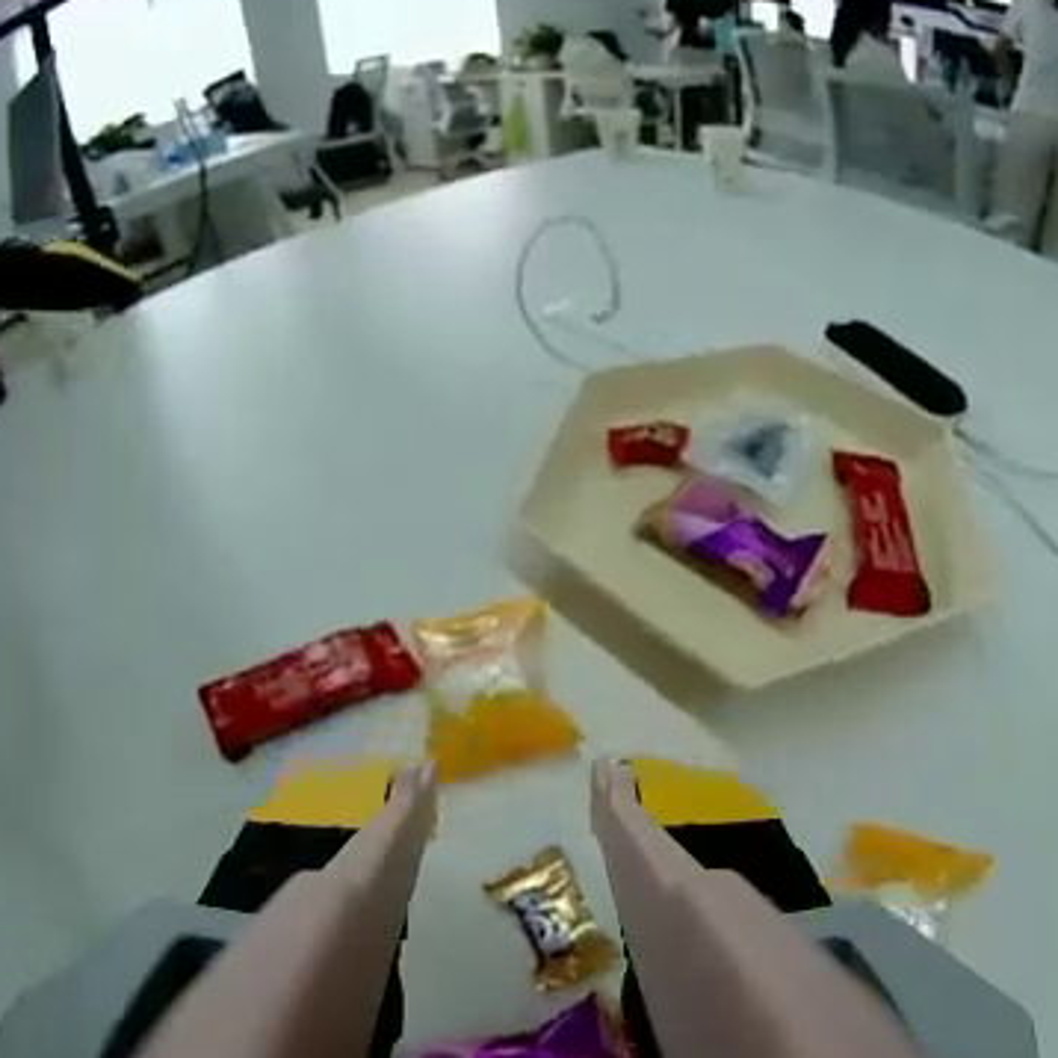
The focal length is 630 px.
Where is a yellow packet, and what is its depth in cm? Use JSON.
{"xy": [497, 719], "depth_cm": 19.6}
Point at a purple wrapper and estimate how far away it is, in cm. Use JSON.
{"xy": [701, 524], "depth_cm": 24.7}
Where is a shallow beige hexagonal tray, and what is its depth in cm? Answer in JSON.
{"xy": [577, 512], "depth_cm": 28.2}
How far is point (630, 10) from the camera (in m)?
5.059
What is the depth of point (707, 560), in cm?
24.5
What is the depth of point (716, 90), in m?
3.557
